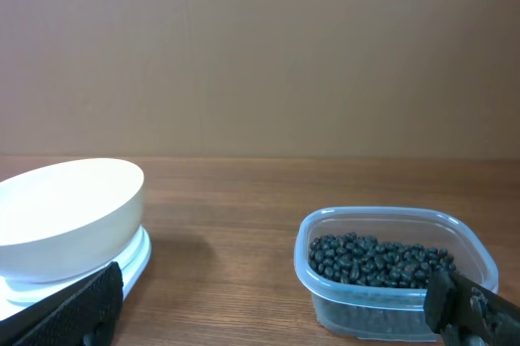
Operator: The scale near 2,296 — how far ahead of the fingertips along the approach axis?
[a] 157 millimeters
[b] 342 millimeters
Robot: a
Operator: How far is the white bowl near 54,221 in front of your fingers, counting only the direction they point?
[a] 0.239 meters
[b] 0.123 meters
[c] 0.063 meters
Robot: a
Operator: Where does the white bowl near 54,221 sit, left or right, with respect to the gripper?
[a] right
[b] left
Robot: b
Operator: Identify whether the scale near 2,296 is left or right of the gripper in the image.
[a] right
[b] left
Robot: b
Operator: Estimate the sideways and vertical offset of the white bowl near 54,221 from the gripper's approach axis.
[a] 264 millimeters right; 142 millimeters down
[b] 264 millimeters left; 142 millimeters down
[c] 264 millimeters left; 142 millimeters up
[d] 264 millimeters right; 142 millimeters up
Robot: b
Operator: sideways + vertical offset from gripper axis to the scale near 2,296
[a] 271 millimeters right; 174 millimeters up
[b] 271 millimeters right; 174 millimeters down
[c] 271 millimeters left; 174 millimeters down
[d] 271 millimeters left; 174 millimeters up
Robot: c
